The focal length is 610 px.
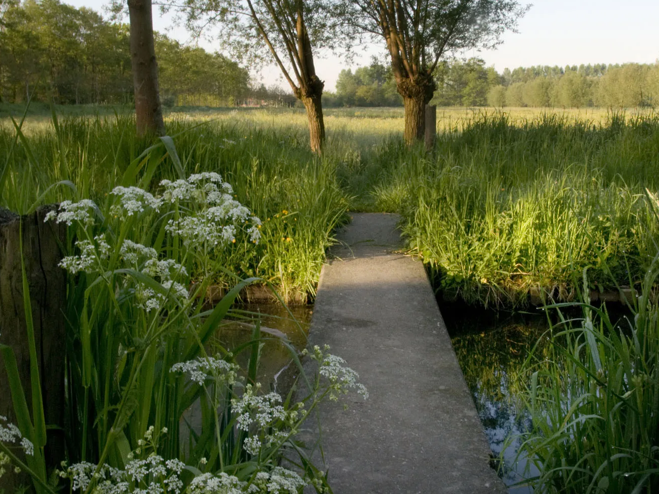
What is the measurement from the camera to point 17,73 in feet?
109

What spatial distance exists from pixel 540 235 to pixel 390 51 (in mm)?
7051

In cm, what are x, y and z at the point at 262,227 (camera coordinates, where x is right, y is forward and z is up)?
(-55, 510, 17)

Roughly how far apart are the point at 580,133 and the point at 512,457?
7.77 metres

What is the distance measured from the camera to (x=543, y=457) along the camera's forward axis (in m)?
2.17

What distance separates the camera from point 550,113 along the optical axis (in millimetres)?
10882

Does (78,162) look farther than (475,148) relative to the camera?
No

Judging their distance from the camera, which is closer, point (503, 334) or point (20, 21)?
point (503, 334)

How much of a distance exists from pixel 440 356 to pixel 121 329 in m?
2.02

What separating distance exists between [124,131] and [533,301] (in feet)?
12.7

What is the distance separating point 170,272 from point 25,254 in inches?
12.6

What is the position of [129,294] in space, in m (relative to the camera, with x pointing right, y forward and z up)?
(-0.47, 1.51, -0.11)

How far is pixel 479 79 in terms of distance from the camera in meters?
38.2

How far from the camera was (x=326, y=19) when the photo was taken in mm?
11056

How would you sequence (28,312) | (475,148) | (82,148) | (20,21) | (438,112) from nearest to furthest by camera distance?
(28,312) < (82,148) < (475,148) < (438,112) < (20,21)

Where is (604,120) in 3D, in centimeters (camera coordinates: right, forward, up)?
(497, 1055, 230)

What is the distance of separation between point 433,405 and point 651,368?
1.06m

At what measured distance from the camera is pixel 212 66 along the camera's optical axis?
3093 cm

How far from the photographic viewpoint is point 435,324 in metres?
3.76

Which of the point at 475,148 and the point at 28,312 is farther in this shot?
the point at 475,148

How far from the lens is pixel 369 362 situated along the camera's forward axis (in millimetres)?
3220

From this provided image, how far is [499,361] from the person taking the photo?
3.98m

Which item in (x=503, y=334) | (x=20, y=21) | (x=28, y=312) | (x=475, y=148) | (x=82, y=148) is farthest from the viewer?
(x=20, y=21)
